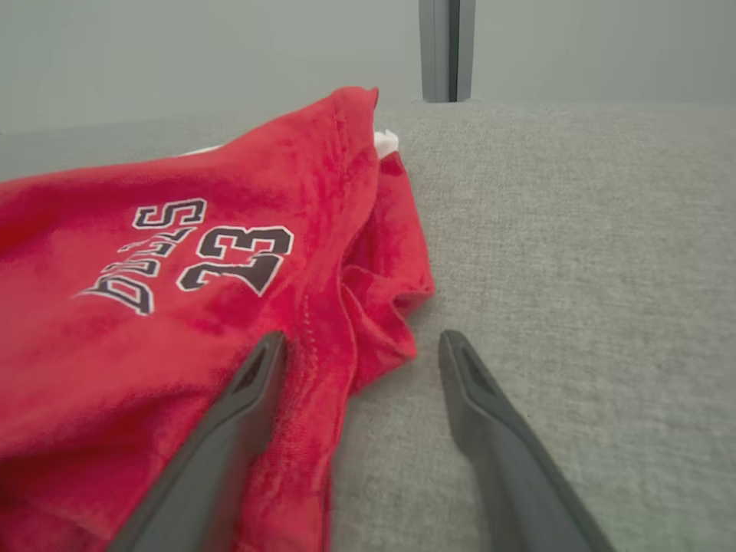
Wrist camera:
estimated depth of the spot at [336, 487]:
82 mm
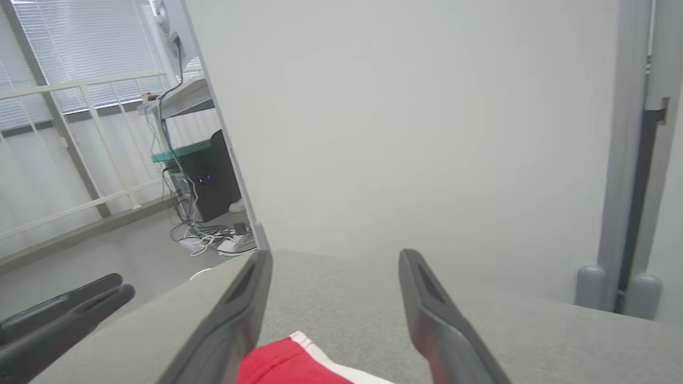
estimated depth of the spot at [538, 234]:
593 mm
